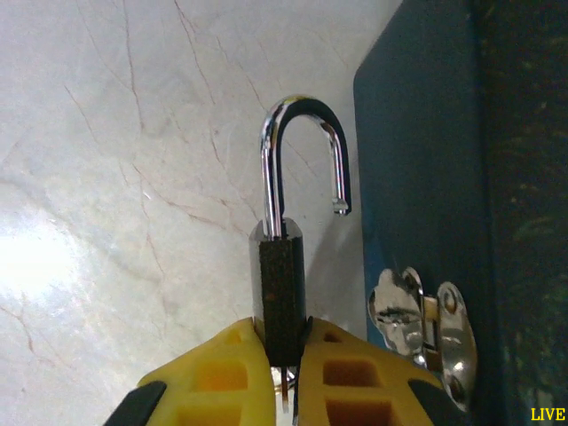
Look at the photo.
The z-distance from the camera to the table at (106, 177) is 0.121 m.
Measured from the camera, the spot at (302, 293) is 0.083 m away.
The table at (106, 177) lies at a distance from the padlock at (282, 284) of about 0.080 m.
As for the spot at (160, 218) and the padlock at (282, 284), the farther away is the spot at (160, 218).
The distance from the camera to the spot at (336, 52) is 0.129 m.
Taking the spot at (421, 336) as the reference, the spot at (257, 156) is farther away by 0.048 m.
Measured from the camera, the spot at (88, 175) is 0.121 m away.
